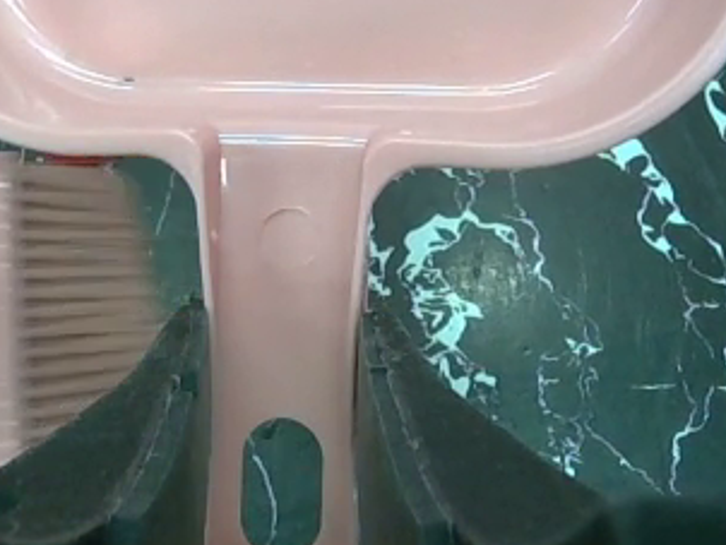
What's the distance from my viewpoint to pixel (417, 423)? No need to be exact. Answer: 10 centimeters
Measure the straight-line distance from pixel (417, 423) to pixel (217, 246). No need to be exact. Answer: 5 centimeters
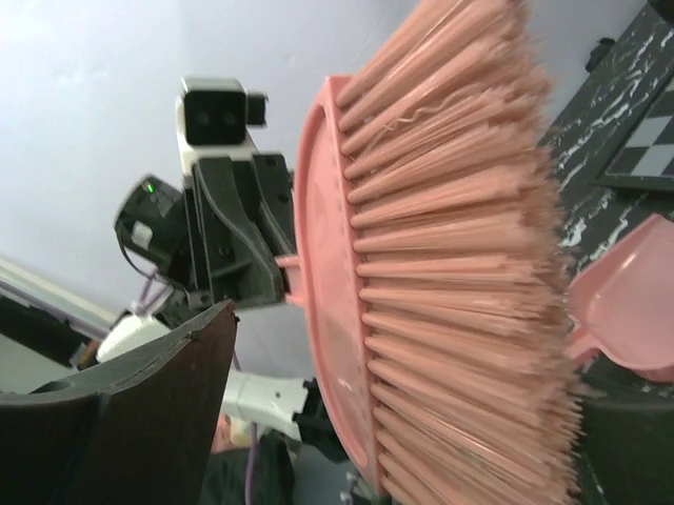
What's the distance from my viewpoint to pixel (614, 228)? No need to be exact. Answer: 44 centimeters
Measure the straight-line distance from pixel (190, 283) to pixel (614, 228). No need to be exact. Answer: 44 centimeters
